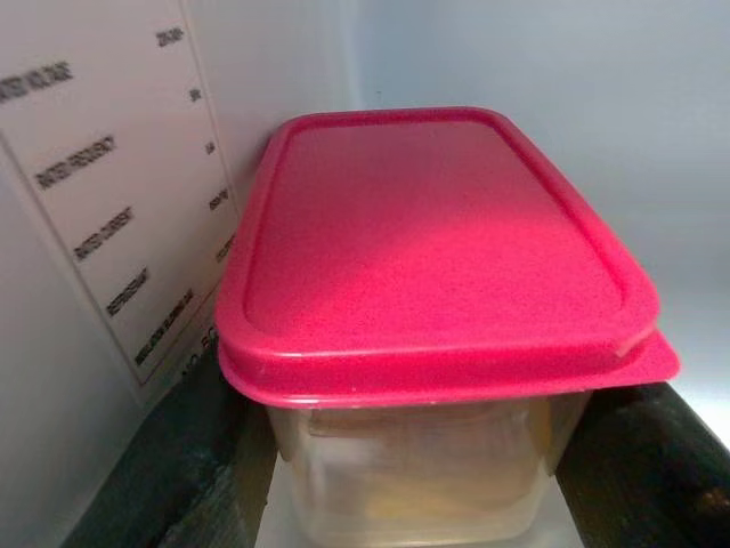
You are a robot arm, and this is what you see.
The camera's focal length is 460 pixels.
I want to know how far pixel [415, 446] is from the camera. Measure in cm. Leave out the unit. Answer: 7.3
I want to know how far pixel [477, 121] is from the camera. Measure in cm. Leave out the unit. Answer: 11.5
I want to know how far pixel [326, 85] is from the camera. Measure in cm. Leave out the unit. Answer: 14.4
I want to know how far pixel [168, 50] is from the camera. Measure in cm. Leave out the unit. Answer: 7.2
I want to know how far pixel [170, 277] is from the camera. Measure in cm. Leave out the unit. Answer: 7.7
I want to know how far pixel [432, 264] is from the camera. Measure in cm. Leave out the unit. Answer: 6.7
